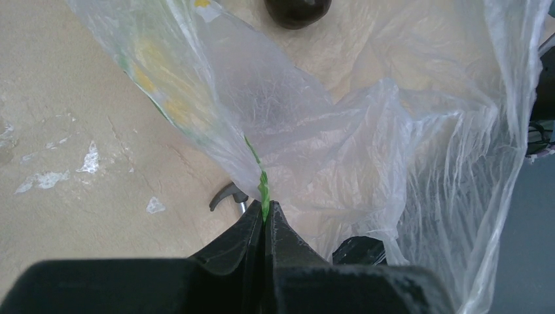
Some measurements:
What depth does the camera see the plastic bag seen at x=366, y=150 at in centimeters? Format: JSON Answer: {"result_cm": 33.3}
Say which is nearer to the lens: the spot at x=476, y=245 or the spot at x=9, y=111. Format: JSON Answer: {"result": "spot at x=9, y=111"}
The spot at x=385, y=179 — depth in centimeters? Format: JSON Answer: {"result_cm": 34.7}
Is the spot at x=234, y=202 more than 70 cm from where the picture was taken? Format: JSON Answer: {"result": false}
Answer this for the image: the spot at x=18, y=187 closer to the camera than the spot at x=357, y=199? Format: JSON Answer: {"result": true}
Distance of the spot at x=323, y=235 from the lens in centimeters? Format: JSON Answer: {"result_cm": 33.9}
In the actual world, the plastic bag seen at x=366, y=150 is how far from the spot at x=323, y=235 in centimeters? Format: JSON Answer: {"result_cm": 11.4}
